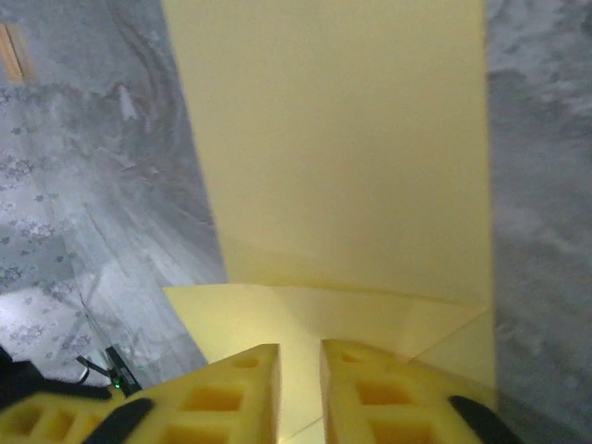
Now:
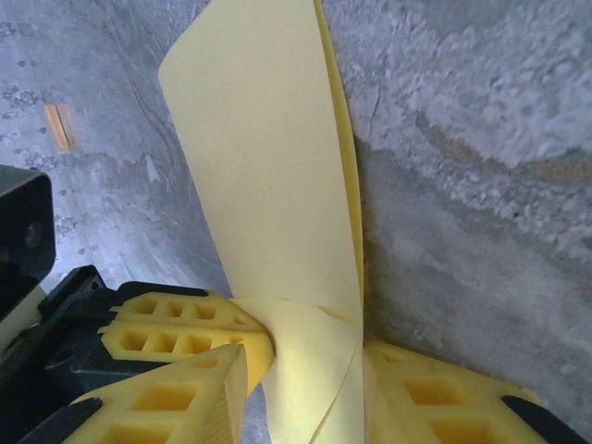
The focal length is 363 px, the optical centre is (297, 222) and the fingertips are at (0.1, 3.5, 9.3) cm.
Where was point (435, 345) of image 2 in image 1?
[528, 348]
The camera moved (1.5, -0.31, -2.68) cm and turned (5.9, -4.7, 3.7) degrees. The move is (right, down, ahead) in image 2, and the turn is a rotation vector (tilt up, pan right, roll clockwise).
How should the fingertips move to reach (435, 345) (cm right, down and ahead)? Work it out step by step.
Match in image 1: (528, 348)
Lens distortion: small
Corrected for the turn = (528, 348) rotated by (-5.9, 4.7, -3.7) degrees = (593, 383)
Shift in x = 593 - 435 = 158 px
Pixels from centre = 593 - 297 = 296 px
Depth = (focal length * move right - pixels from centre * move ahead) / shift = (363 * 1.5 - 296 * (-2.68)) / 158 = (544.5 - (-793.28)) / 158 = 1337.78 / 158 = 8.5 cm
Right of the camera = (x - centre x) * depth / focal length = (435 - 297) * 8.5 / 363 = 3.2 cm
Down from the camera = (y - centre y) * depth / focal length = (345 - 222) * 8.5 / 363 = 2.9 cm
From the fingertips = (right, down, depth) - fingertips = (3.2, 2.9, 8.5) - (0.1, 3.5, 9.3) = (3.1, -0.6, -0.8) cm
Between the fingers? maybe
